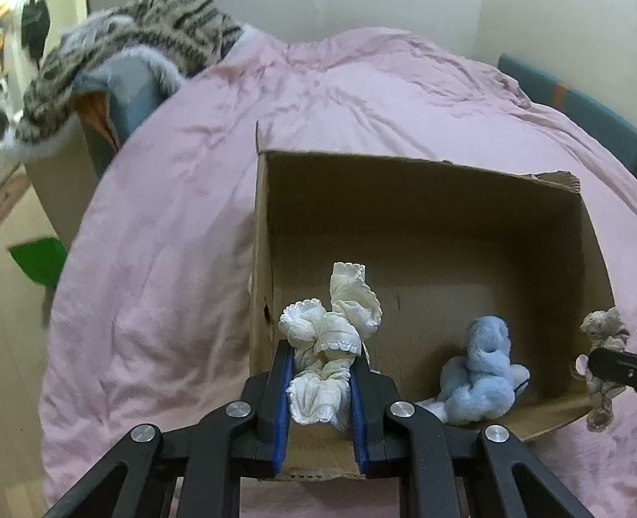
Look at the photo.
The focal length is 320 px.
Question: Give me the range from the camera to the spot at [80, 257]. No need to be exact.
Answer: The depth is 27 centimetres.

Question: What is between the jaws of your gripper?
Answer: A knotted cream-colored cloth

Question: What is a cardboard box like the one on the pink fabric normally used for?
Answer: Storing or shipping things

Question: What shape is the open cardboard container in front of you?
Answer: It is rectangular, with an open top.

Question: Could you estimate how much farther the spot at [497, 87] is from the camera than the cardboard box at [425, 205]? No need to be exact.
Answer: It's 79 centimetres deeper.

